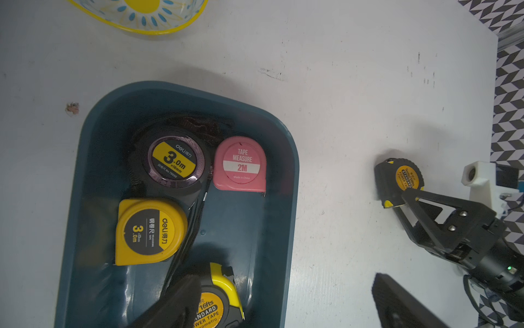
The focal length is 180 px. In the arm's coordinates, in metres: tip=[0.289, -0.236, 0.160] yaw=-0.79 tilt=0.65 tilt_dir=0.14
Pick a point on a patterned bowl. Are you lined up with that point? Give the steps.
Patterned bowl: at (135, 16)
Going straight down, the gripper lands at: (226, 221)
Error right in the image ≈ -0.091 m
Error up in the image ≈ 0.197 m
Image right, in the arm's axes = (cos(yaw), sin(yaw)) = (cos(-0.79), sin(-0.79)) = (0.704, -0.710)
Image up, in the arm's axes = (-sin(yaw), cos(yaw)) = (0.710, 0.704)
Move = error right · image right + error up · image up = -0.091 · (0.704, -0.710) + 0.197 · (0.710, 0.704) = (0.076, 0.203) m
Goal = tip + move = (0.289, -0.236) + (0.076, 0.203) = (0.365, -0.033) m
Length of the move = √(0.076² + 0.203²) = 0.217 m
Lined up (within 0.02 m)? 0.217 ≥ 0.02, so no
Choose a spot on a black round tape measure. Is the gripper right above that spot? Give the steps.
Black round tape measure: at (173, 160)
Going straight down, the gripper lands at: (226, 221)
Error right in the image ≈ -0.056 m
Error up in the image ≈ 0.066 m
Image right, in the arm's axes = (cos(yaw), sin(yaw)) = (cos(-0.79), sin(-0.79)) = (0.704, -0.710)
Image up, in the arm's axes = (-sin(yaw), cos(yaw)) = (0.710, 0.704)
Move = error right · image right + error up · image up = -0.056 · (0.704, -0.710) + 0.066 · (0.710, 0.704) = (0.007, 0.086) m
Goal = tip + move = (0.289, -0.236) + (0.007, 0.086) = (0.296, -0.150) m
Length of the move = √(0.007² + 0.086²) = 0.086 m
Lined up (within 0.02 m)? 0.086 ≥ 0.02, so no
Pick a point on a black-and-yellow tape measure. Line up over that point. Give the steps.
Black-and-yellow tape measure: at (407, 177)
Going straight down, the gripper lands at: (226, 221)
Error right in the image ≈ 0.282 m
Error up in the image ≈ 0.052 m
Image right, in the arm's axes = (cos(yaw), sin(yaw)) = (cos(-0.79), sin(-0.79)) = (0.704, -0.710)
Image up, in the arm's axes = (-sin(yaw), cos(yaw)) = (0.710, 0.704)
Move = error right · image right + error up · image up = 0.282 · (0.704, -0.710) + 0.052 · (0.710, 0.704) = (0.235, -0.164) m
Goal = tip + move = (0.289, -0.236) + (0.235, -0.164) = (0.524, -0.400) m
Length of the move = √(0.235² + (-0.164)²) = 0.287 m
Lined up before moving (within 0.02 m)? 0.287 ≥ 0.02, so no
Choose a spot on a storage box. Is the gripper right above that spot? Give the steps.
Storage box: at (184, 90)
Going straight down, the gripper lands at: (226, 221)
Error right in the image ≈ -0.046 m
Error up in the image ≈ 0.116 m
Image right, in the arm's axes = (cos(yaw), sin(yaw)) = (cos(-0.79), sin(-0.79)) = (0.704, -0.710)
Image up, in the arm's axes = (-sin(yaw), cos(yaw)) = (0.710, 0.704)
Move = error right · image right + error up · image up = -0.046 · (0.704, -0.710) + 0.116 · (0.710, 0.704) = (0.050, 0.114) m
Goal = tip + move = (0.289, -0.236) + (0.050, 0.114) = (0.339, -0.122) m
Length of the move = √(0.050² + 0.114²) = 0.124 m
Lined up (within 0.02 m)? 0.124 ≥ 0.02, so no
